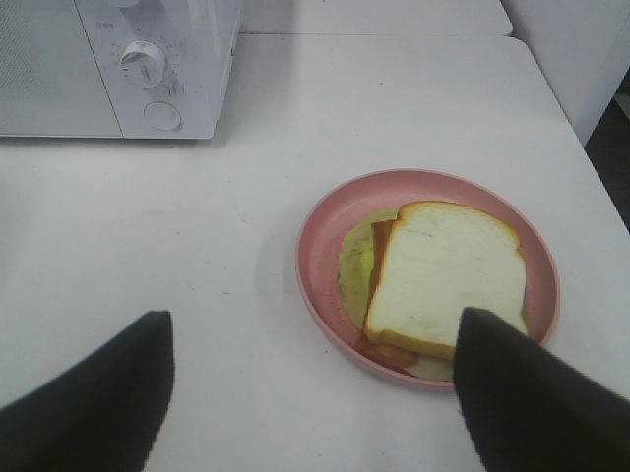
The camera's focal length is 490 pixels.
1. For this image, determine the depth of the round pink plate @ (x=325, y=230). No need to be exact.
about 44 centimeters
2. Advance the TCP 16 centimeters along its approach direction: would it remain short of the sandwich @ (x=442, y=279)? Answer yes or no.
yes
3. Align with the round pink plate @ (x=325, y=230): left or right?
right
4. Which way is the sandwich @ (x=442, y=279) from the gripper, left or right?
right
